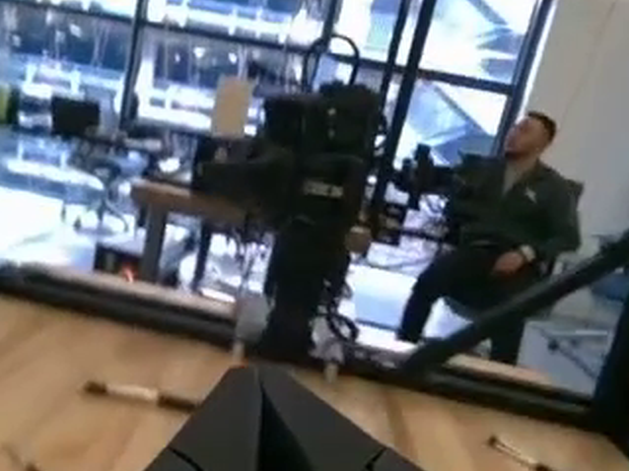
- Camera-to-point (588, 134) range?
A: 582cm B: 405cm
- B: 405cm
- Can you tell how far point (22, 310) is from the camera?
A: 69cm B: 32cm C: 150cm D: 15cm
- A: 69cm
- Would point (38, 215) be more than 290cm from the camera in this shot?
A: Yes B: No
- A: Yes
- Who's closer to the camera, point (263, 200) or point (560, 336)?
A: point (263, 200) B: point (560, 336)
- A: point (263, 200)
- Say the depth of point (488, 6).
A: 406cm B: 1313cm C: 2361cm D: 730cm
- A: 406cm
